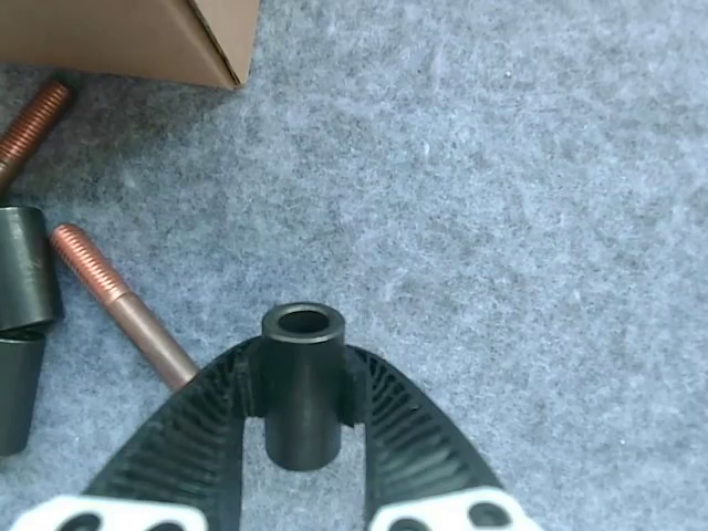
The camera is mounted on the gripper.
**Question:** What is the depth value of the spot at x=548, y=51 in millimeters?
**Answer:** 152 millimetres

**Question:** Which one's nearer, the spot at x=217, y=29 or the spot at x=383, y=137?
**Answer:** The spot at x=217, y=29

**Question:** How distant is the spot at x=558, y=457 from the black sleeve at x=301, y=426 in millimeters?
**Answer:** 83 millimetres

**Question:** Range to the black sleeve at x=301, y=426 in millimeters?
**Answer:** 110 millimetres

